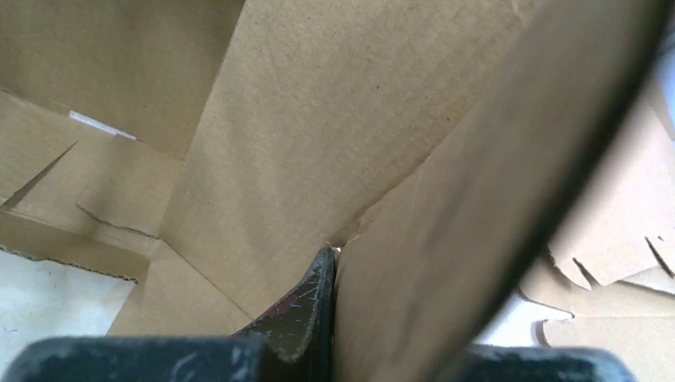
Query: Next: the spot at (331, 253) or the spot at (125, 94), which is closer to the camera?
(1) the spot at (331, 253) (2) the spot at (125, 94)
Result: 1
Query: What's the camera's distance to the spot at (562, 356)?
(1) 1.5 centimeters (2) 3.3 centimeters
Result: 2
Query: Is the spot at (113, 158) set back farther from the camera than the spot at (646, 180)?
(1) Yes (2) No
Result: 2
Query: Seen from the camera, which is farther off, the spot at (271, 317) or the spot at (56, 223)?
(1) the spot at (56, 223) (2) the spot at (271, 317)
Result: 1
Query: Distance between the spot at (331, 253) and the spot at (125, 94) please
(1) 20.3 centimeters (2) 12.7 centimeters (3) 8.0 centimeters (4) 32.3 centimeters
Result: 2
